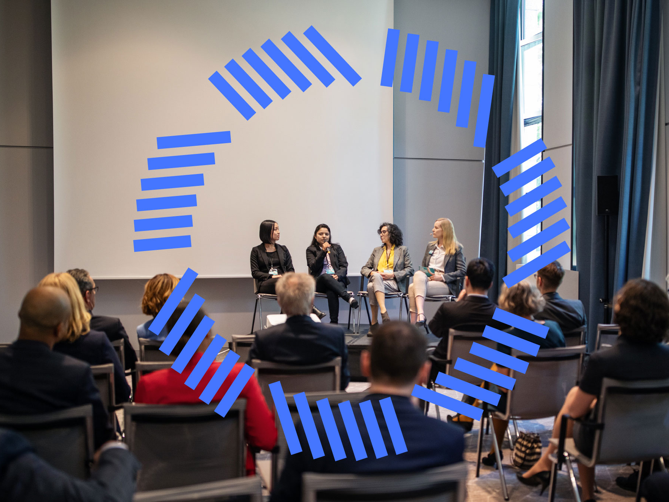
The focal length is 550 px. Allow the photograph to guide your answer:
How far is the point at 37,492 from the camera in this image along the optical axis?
47.7 inches

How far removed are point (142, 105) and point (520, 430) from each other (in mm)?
5180

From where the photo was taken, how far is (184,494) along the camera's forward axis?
1155 millimetres

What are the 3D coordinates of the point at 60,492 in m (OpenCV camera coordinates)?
(-0.61, 0.53, 1.22)

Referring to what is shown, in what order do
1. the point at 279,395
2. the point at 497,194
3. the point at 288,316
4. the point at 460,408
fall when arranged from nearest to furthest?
1. the point at 279,395
2. the point at 288,316
3. the point at 460,408
4. the point at 497,194

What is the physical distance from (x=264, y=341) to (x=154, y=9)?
204 inches

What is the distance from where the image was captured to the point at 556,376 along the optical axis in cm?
294

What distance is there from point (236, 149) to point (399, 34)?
2709mm

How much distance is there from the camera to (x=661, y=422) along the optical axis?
231cm

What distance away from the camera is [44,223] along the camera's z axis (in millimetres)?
6448

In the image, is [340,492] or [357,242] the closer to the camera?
[340,492]

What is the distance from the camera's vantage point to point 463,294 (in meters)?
3.77

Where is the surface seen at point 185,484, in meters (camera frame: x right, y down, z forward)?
(-0.52, 0.81, 1.92)

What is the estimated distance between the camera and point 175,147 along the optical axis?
20.8 feet

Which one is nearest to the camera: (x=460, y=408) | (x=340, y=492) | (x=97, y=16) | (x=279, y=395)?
(x=340, y=492)

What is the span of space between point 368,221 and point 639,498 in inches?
192

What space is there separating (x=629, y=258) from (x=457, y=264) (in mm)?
1704

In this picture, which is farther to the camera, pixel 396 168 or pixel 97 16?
pixel 396 168

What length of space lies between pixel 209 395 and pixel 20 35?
6.12 metres

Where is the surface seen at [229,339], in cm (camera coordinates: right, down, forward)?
(-134, 112, 699)

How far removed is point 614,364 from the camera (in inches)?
88.3

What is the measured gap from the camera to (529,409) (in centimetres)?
293

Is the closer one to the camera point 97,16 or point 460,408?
point 460,408
